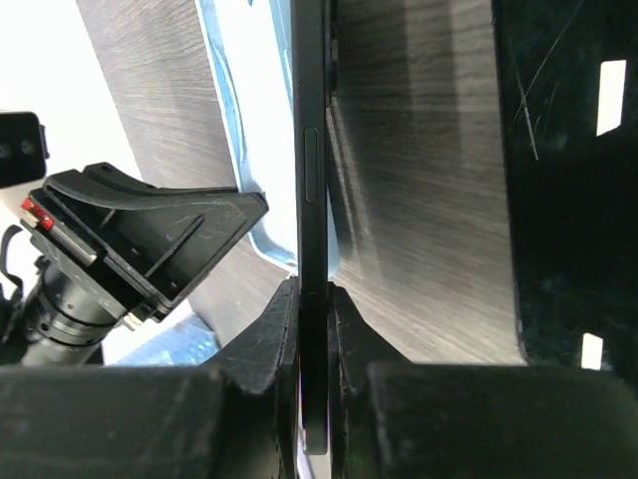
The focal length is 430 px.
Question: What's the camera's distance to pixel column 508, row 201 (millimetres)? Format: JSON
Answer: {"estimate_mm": 113}

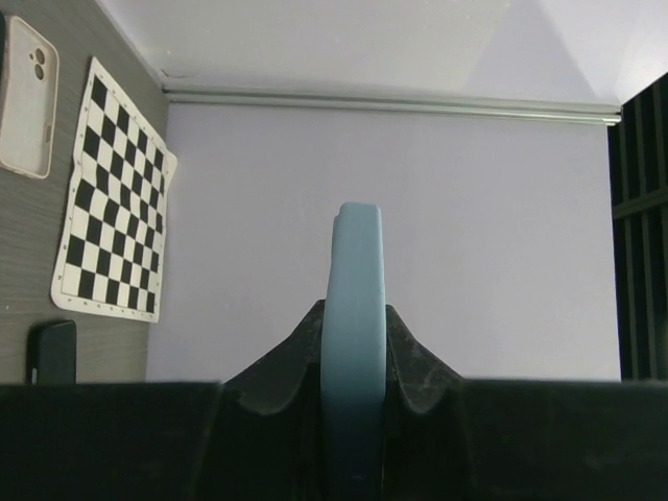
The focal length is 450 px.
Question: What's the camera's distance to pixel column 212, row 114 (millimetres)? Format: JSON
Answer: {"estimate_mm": 944}

